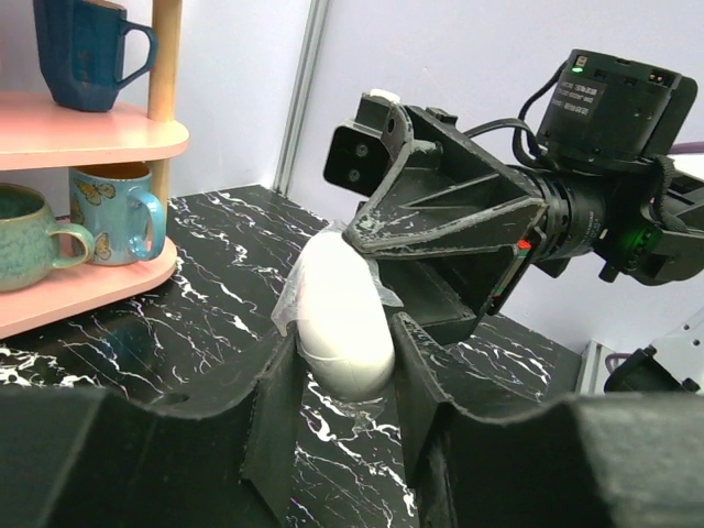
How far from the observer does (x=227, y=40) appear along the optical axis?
73.2 centimetres

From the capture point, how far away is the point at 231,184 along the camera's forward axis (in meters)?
0.915

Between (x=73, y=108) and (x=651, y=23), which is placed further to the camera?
(x=651, y=23)

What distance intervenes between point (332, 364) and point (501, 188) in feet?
0.367

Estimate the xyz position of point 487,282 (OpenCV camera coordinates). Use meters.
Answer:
(0.061, 0.006, 0.194)

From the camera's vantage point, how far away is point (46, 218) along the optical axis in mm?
430

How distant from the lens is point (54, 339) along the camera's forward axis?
43.6cm

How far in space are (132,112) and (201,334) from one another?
0.284 metres

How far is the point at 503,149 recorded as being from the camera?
0.734m

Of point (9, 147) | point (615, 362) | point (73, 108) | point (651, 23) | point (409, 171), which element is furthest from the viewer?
point (615, 362)

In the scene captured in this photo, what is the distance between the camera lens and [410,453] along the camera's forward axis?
0.110 meters

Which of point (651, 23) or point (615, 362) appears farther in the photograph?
point (615, 362)

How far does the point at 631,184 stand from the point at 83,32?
506 millimetres

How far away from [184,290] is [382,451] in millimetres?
325

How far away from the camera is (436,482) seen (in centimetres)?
8.0

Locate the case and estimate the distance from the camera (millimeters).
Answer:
(340, 312), 115 millimeters

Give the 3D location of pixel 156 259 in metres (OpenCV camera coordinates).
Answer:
(-0.258, -0.012, 0.559)

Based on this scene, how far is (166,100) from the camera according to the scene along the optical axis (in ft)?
1.680
